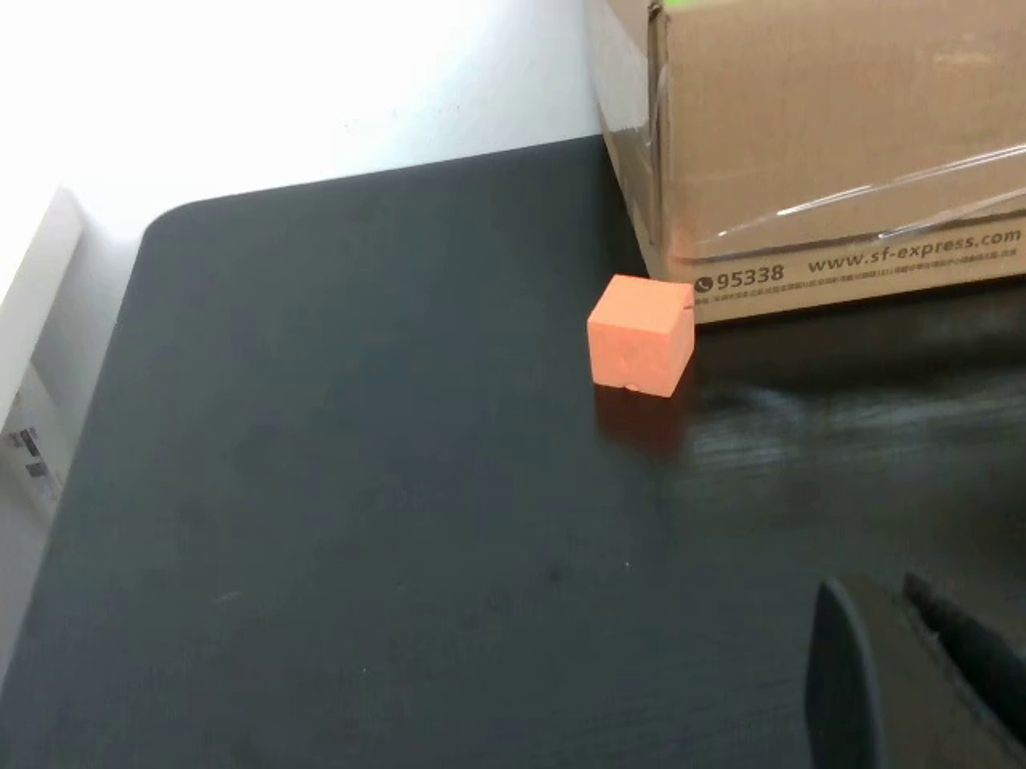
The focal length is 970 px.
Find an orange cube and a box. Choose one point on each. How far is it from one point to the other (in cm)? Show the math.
Orange cube: at (643, 319), depth ≈ 41.0 cm
Box: at (813, 152), depth ≈ 39.6 cm
Offset across the image ≈ 9.4 cm
Depth offset = 41.0 - 39.6 = 1.4 cm
Total distance = sqrt(offset across the image^2 + depth offset^2) = sqrt(9.4^2 + 1.4^2) = 9.5 cm
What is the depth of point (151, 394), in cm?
46.8
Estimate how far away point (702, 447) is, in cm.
39.1
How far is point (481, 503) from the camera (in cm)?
38.4
